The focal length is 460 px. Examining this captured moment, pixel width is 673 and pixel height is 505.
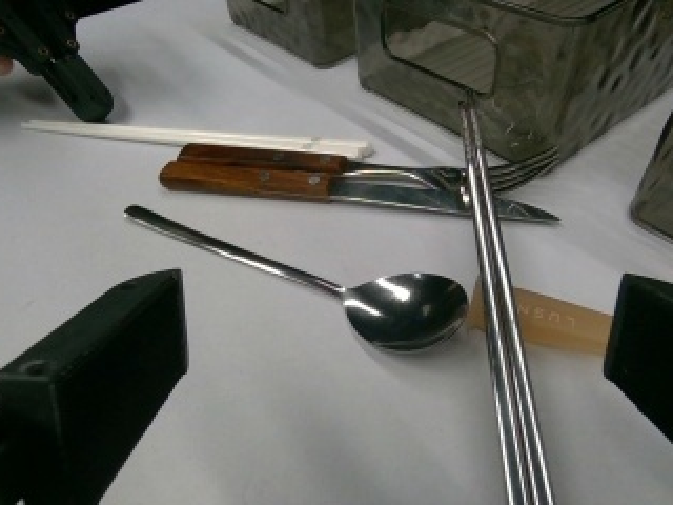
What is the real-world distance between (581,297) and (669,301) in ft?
0.36

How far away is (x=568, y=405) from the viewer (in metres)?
0.15

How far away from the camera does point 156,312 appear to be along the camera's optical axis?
3.10 inches

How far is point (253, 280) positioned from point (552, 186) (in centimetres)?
15.1

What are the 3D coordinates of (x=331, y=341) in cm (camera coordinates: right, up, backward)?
(-0.2, -3.4, -17.7)

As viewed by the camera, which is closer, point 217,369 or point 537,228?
point 217,369

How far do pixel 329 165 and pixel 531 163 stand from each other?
10.1 centimetres

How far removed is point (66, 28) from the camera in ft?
1.00

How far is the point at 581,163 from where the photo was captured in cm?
23.2

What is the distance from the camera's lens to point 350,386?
163 mm

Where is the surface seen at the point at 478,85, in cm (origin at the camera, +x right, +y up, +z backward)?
(7.3, 8.6, -23.2)

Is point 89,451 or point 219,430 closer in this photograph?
point 89,451

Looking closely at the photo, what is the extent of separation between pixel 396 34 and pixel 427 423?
211 millimetres

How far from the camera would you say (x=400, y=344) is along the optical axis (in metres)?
0.16

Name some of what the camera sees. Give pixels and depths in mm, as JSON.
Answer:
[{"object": "spoon", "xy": [398, 310], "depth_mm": 163}]

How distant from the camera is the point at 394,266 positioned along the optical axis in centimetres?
19.9

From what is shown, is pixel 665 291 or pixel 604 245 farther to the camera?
pixel 604 245

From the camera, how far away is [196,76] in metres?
0.36
